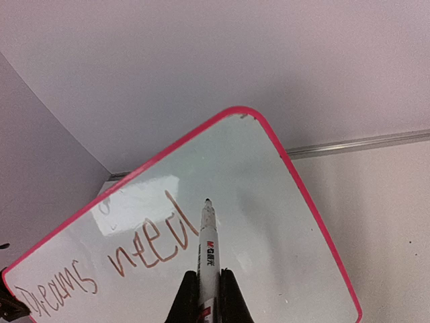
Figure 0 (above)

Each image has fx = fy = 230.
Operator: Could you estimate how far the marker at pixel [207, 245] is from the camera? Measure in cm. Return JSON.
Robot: {"answer_cm": 10.8}
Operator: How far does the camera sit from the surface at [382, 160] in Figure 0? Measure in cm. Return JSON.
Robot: {"answer_cm": 35.6}
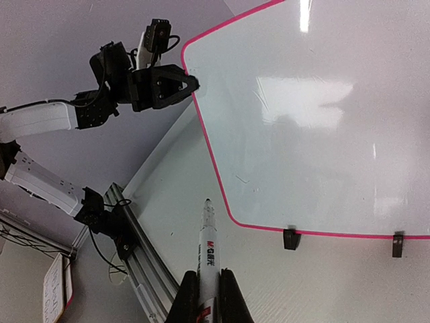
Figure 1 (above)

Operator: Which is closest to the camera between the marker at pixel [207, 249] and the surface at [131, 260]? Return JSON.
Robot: {"answer": "marker at pixel [207, 249]"}
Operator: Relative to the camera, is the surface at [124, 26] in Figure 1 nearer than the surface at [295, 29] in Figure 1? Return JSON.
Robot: {"answer": false}
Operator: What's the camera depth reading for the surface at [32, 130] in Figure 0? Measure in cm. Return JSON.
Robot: {"answer_cm": 62.5}
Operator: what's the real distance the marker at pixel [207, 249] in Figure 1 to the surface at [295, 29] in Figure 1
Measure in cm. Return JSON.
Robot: {"answer_cm": 22.4}
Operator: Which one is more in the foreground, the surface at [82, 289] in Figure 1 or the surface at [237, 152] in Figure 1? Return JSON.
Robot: {"answer": "surface at [237, 152] in Figure 1"}
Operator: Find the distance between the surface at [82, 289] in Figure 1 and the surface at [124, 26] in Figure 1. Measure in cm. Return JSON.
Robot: {"answer_cm": 81.5}
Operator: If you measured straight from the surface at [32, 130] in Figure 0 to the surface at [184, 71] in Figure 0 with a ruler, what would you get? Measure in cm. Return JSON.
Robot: {"answer_cm": 59.1}
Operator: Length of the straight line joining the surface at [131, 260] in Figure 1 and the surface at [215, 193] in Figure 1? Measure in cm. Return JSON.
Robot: {"answer_cm": 26.9}
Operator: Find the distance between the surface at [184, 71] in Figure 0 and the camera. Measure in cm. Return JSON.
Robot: {"answer_cm": 44.3}
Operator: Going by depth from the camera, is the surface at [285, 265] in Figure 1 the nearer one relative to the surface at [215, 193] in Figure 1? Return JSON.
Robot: {"answer": true}
